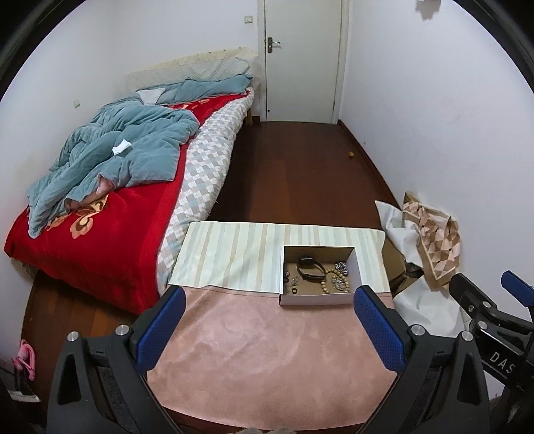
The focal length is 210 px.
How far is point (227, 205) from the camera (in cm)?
128.8
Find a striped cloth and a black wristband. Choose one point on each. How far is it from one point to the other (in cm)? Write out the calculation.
Striped cloth: at (240, 256), depth ≈ 51.8 cm
Black wristband: at (306, 261), depth ≈ 48.6 cm
Gap across the image ≈ 16.6 cm
Depth gap = 51.8 - 48.6 = 3.2 cm
Straight-line distance = √(gap across the image² + depth gap²) = √(16.6² + 3.2²) = 16.9 cm
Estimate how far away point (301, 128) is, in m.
2.093
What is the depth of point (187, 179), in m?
0.701
